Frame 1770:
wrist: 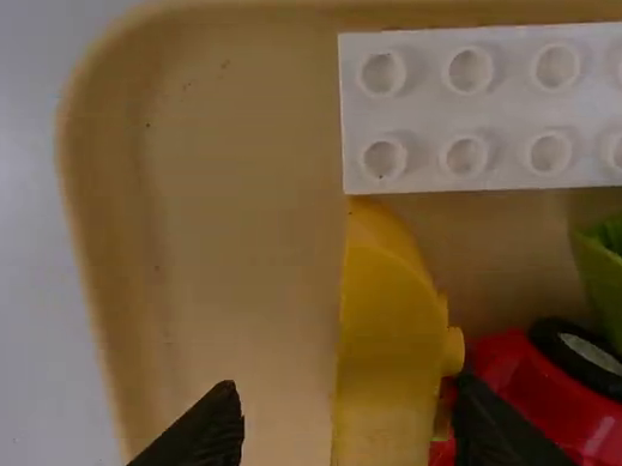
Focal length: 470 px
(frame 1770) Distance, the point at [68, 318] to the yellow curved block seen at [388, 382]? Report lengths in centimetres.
8.8 centimeters or so.
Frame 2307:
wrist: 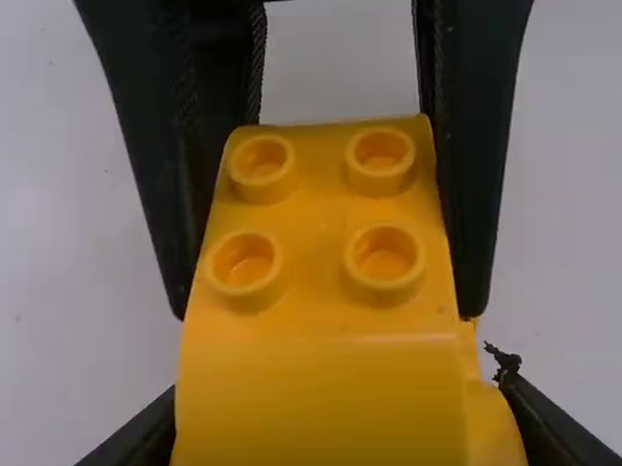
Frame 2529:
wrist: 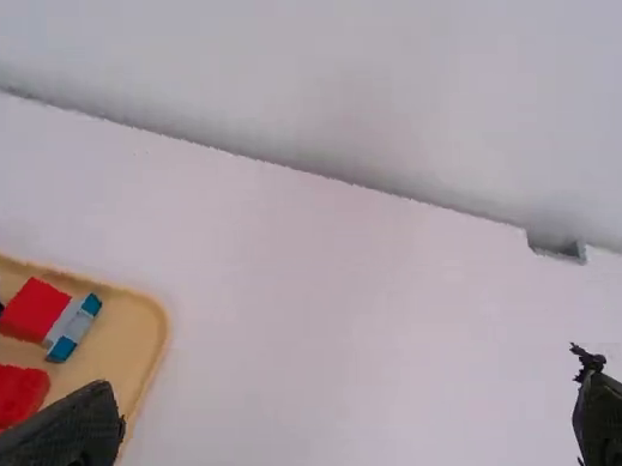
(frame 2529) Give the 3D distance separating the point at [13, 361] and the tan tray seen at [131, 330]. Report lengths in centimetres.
About 7.2 centimeters apart.
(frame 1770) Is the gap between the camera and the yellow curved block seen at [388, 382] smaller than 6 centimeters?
no
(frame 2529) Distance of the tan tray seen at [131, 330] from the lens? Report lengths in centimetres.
That's 34.4 centimeters.
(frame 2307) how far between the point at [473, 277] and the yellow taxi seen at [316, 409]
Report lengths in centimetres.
~2.8 centimeters
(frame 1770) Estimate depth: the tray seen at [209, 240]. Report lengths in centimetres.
Depth: 11.6 centimeters.
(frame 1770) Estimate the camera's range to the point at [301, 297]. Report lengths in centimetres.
11.9 centimeters.
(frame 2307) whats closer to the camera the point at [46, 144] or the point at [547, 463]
Going with the point at [547, 463].
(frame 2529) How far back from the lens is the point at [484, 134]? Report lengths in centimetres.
Looks like 44.1 centimeters.
